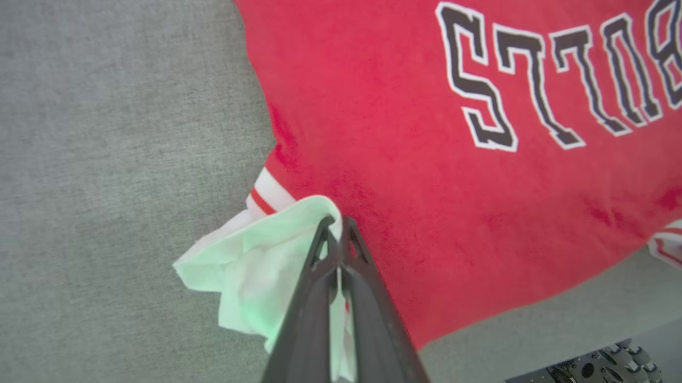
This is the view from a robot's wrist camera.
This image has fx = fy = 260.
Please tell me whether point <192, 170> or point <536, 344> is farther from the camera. point <536, 344>
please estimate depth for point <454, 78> 0.134 meters
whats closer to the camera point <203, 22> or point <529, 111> point <203, 22>
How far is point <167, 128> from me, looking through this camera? 0.122 meters
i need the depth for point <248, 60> 0.123 meters
